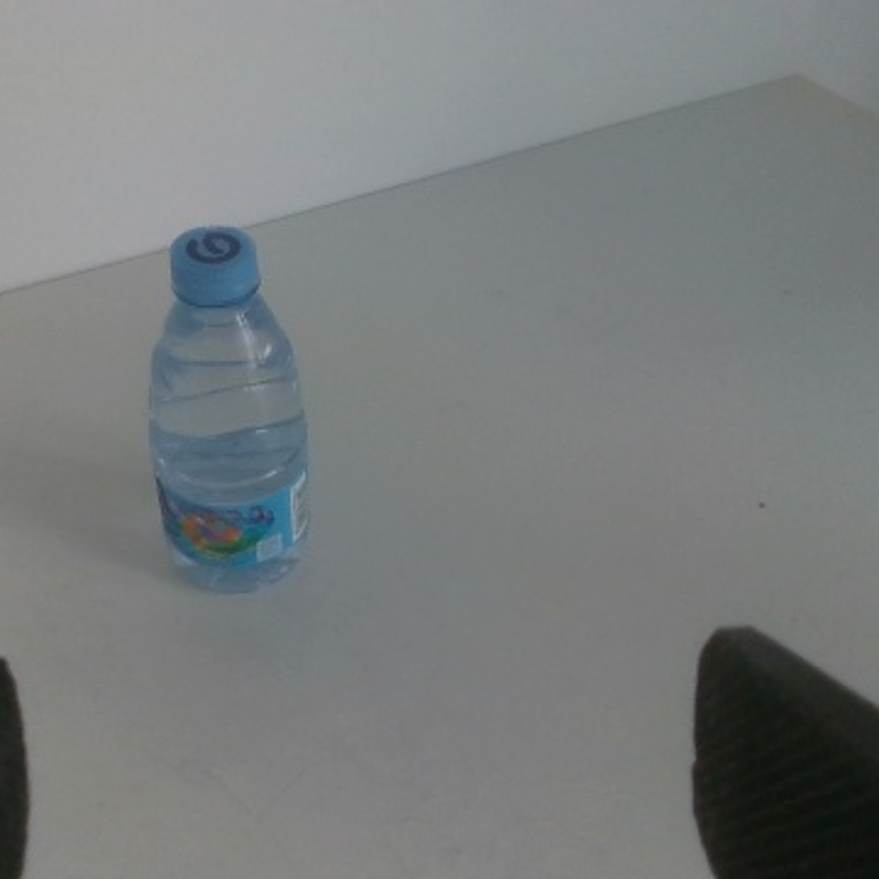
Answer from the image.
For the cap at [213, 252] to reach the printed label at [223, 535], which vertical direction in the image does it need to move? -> down
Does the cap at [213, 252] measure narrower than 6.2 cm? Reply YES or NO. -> YES
